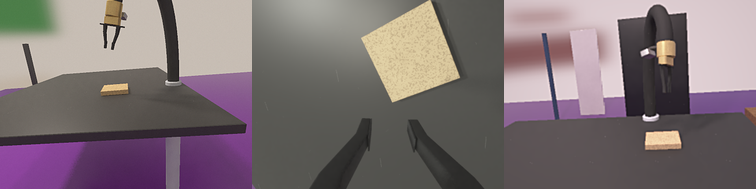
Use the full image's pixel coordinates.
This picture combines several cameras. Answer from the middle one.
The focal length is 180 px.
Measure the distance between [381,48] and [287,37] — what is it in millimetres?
228

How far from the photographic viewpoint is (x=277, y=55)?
17.09 inches

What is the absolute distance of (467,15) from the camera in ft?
1.009

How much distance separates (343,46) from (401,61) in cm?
13.2

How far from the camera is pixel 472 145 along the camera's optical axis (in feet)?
1.268

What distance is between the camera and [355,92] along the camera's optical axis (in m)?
0.415

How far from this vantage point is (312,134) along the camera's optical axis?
0.495m

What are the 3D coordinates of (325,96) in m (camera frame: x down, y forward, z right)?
(0.004, 0.440, -0.130)

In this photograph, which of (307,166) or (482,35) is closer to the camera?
(482,35)

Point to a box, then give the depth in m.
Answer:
(411, 53), 0.331 m

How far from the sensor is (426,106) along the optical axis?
1.256 ft

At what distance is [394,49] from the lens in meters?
0.336

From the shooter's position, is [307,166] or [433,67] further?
[307,166]

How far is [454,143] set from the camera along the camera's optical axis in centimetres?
39.5

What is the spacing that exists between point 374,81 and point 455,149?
0.236m

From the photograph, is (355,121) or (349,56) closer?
(349,56)

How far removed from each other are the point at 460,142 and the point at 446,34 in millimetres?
230

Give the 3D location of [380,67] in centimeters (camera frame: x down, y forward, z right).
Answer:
(-5.3, 35.6, 0.4)
